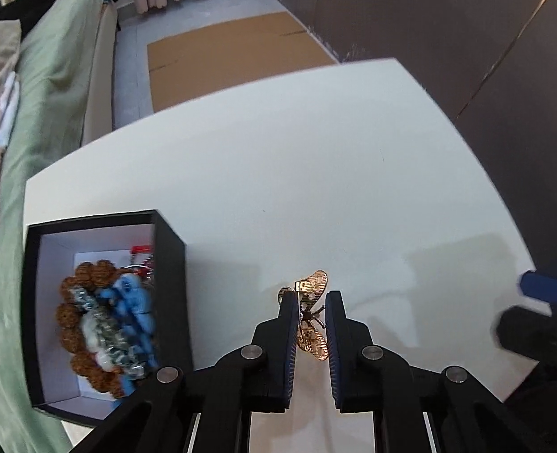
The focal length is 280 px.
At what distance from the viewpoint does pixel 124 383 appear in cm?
12.1

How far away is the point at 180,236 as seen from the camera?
18.5 centimetres

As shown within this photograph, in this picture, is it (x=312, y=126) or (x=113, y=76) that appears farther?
(x=113, y=76)

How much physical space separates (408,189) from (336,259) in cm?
8.6

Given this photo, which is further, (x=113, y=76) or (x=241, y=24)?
(x=241, y=24)

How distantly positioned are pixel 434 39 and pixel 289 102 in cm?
55.7

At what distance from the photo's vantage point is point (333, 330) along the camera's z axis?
0.296ft

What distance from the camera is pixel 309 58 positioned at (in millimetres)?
888

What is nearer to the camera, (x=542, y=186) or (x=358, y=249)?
(x=358, y=249)

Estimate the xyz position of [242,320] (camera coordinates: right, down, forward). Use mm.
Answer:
(-24, 59, 166)

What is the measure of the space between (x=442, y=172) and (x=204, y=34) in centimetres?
117.7

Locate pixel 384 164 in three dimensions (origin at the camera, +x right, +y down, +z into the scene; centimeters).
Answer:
(8.5, -5.1, 20.9)

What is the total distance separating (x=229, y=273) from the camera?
0.580ft

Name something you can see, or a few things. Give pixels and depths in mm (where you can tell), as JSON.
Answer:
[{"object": "white table", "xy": [263, 168], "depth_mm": 205}, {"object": "brown bead bracelet", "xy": [71, 315]}, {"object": "dark wall", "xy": [486, 29], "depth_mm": 329}, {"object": "open black jewelry box", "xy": [169, 275], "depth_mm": 142}, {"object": "gold butterfly brooch", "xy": [311, 316], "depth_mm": 136}]

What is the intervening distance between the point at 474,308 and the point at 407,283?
0.217 feet

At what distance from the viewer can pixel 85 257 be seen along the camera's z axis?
169mm

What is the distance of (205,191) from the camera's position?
0.20 meters

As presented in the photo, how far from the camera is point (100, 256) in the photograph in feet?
0.56
